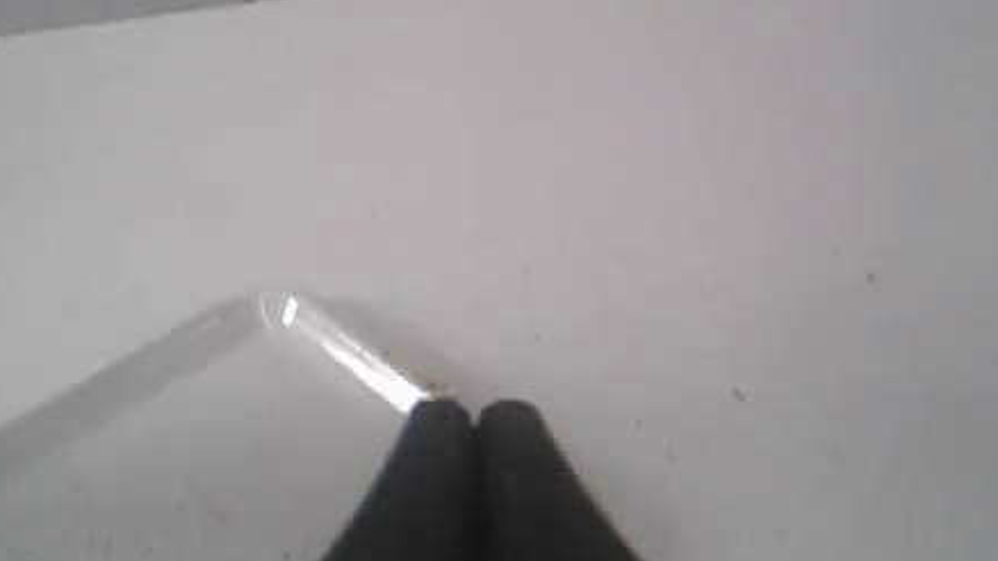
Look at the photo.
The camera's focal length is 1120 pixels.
**Point to the tray, then give the depth in metres.**
78,420, 0.403 metres

